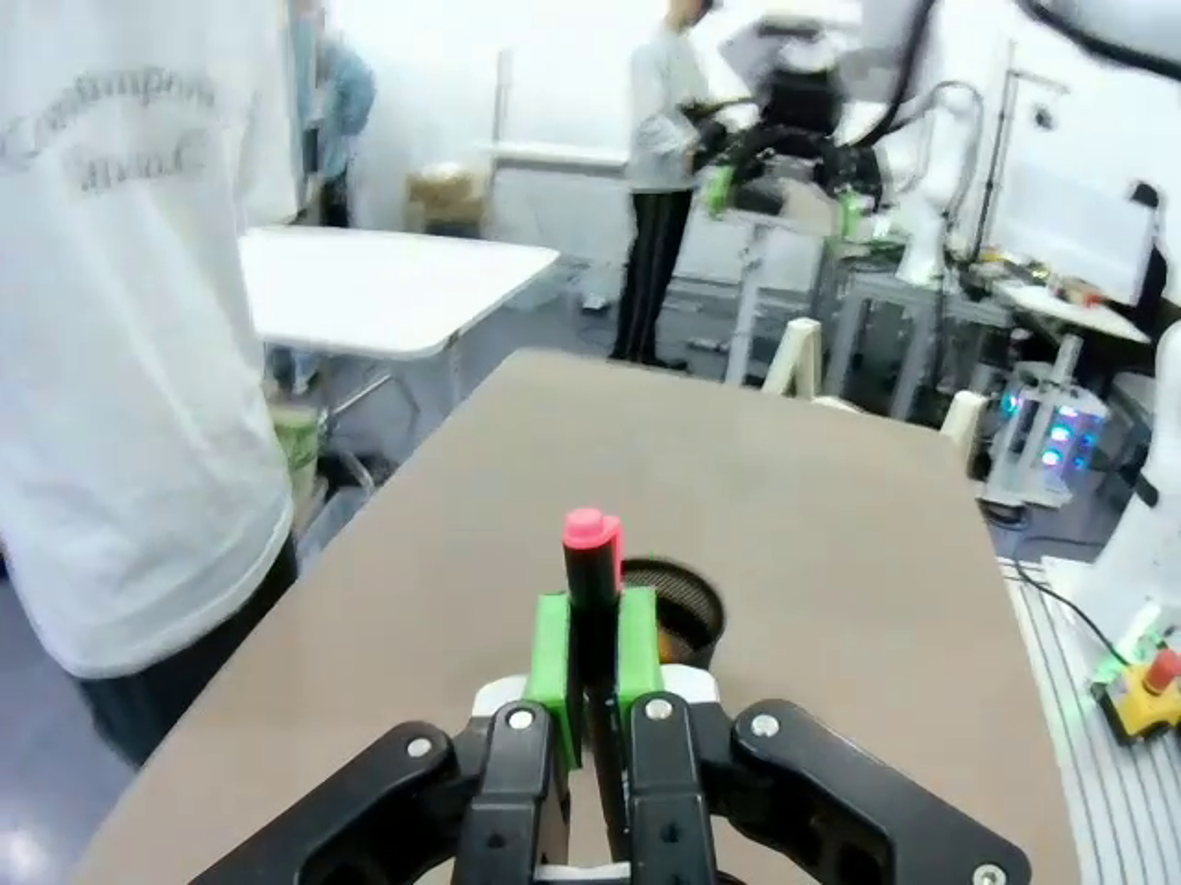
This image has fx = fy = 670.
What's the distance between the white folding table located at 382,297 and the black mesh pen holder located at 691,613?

Around 33.8 in, point to point.

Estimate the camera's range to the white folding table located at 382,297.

Estimated at 41.7 in.

